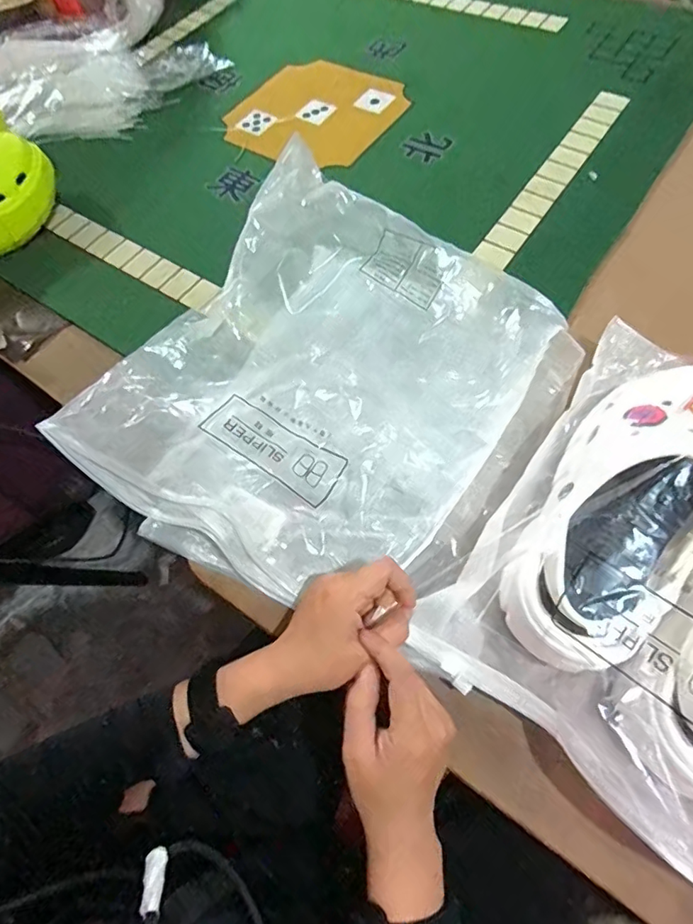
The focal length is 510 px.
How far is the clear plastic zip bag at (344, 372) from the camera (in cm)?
45.5
